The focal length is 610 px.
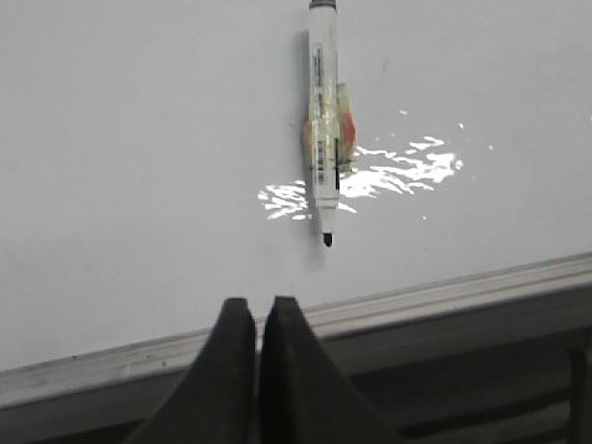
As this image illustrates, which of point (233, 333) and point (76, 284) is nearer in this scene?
point (233, 333)

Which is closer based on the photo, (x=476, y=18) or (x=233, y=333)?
(x=233, y=333)

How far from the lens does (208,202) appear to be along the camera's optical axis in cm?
34.1

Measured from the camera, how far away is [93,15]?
1.079ft

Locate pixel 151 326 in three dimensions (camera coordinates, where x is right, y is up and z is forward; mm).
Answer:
(-79, -57, 338)

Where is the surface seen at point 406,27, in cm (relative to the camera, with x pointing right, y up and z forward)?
(6.4, 11.2, 35.2)

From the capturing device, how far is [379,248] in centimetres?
35.4

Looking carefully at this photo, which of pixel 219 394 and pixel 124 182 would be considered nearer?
pixel 219 394

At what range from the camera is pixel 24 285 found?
1.085 feet

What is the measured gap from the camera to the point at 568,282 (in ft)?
1.20

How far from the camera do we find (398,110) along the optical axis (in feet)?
1.16

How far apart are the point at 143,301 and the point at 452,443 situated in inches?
10.64

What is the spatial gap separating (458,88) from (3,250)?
0.27 m

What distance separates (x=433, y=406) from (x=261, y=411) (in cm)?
38.1

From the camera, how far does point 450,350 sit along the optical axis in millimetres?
407

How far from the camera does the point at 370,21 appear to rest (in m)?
0.35

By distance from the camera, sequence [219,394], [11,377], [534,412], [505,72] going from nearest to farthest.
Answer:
[219,394], [11,377], [505,72], [534,412]

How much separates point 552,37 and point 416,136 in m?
0.10

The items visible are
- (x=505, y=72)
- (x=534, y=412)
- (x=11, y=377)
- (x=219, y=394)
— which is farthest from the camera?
(x=534, y=412)

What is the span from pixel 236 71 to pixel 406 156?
0.11 m

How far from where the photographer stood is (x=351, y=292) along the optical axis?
1.159 feet

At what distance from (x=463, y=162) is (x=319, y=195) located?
0.288ft

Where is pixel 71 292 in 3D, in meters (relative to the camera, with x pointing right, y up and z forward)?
(-0.122, -0.039, 0.333)
